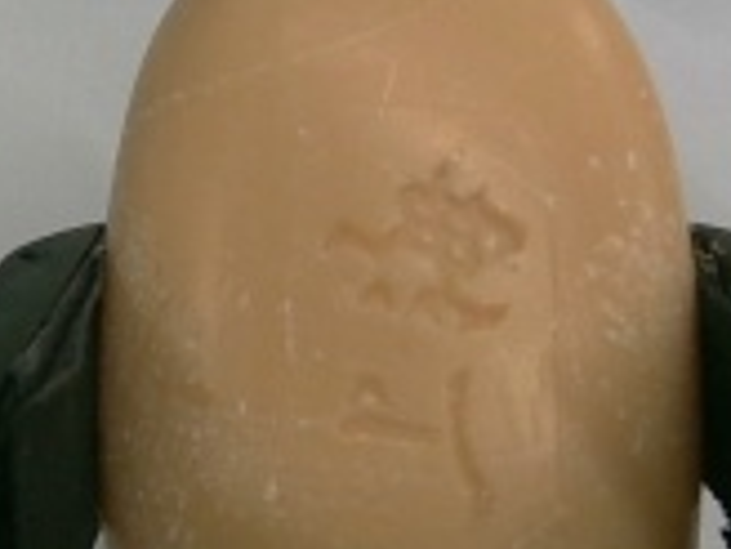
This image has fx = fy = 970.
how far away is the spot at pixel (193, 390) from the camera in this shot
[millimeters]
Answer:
78 millimeters
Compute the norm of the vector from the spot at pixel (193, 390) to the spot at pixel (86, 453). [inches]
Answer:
0.5 inches
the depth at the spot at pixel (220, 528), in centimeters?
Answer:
7.7 centimeters
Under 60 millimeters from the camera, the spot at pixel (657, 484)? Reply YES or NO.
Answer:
NO
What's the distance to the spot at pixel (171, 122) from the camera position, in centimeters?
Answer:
8.5 centimeters
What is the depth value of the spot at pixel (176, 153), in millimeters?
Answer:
83 millimeters
